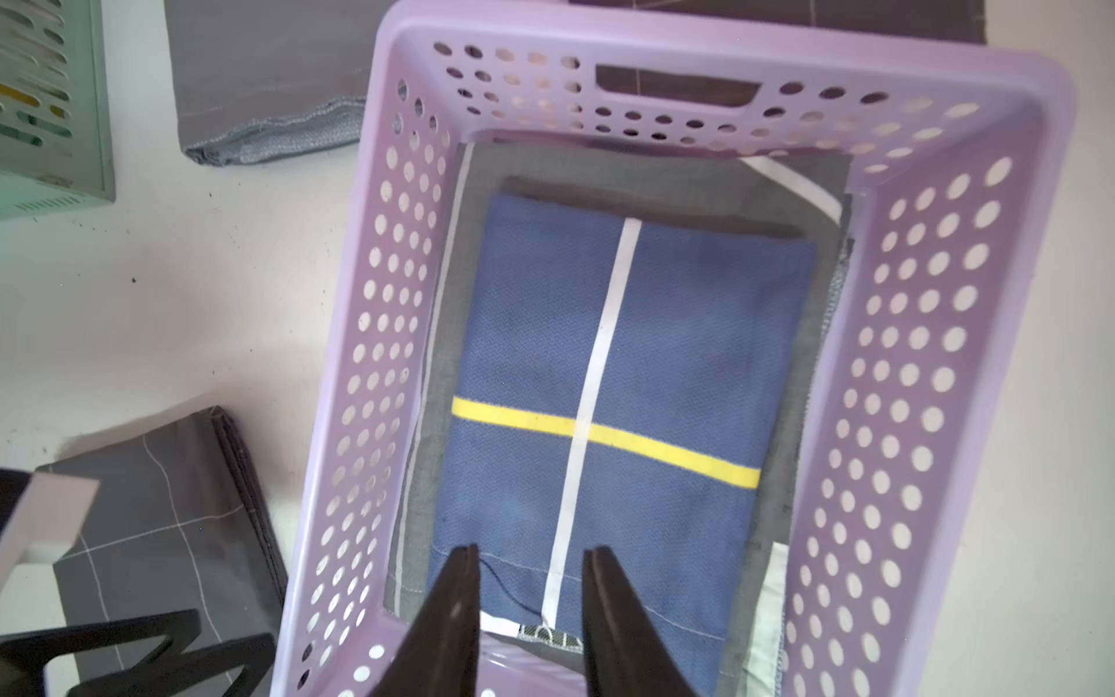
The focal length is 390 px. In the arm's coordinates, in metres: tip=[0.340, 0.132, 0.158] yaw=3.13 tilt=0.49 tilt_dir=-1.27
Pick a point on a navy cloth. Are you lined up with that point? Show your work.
Navy cloth: at (714, 296)
Going straight down, the gripper lands at: (577, 459)
Offset right in the image ≈ 0.061 m
Offset up in the image ≈ 0.073 m
Image right, in the arm's axes = (cos(yaw), sin(yaw)) = (cos(3.13), sin(3.13)) = (-1.000, 0.012)
Image up, in the arm's axes = (-sin(yaw), cos(yaw)) = (-0.012, -1.000)
Move = offset right · image right + offset up · image up = 0.061 · (-1.000, 0.012) + 0.073 · (-0.012, -1.000) = (-0.062, -0.072) m
Goal = tip + move = (0.340, 0.132) + (-0.062, -0.072) = (0.278, 0.060) m
Length of the move = √((-0.062)² + (-0.072)²) = 0.095 m
Lined up (within 0.02 m)? 0.095 ≥ 0.02, so no
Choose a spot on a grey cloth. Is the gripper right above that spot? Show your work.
Grey cloth: at (176, 545)
Going straight down, the gripper lands at: (577, 459)
Offset right in the image ≈ -0.295 m
Offset up in the image ≈ -0.085 m
Image right, in the arm's axes = (cos(yaw), sin(yaw)) = (cos(3.13), sin(3.13)) = (-1.000, 0.012)
Image up, in the arm's axes = (-sin(yaw), cos(yaw)) = (-0.012, -1.000)
Move = offset right · image right + offset up · image up = -0.295 · (-1.000, 0.012) + (-0.085) · (-0.012, -1.000) = (0.296, 0.081) m
Goal = tip + move = (0.340, 0.132) + (0.296, 0.081) = (0.636, 0.213) m
Length of the move = √(0.296² + 0.081²) = 0.307 m
Lined up (within 0.02 m)? 0.307 ≥ 0.02, so no
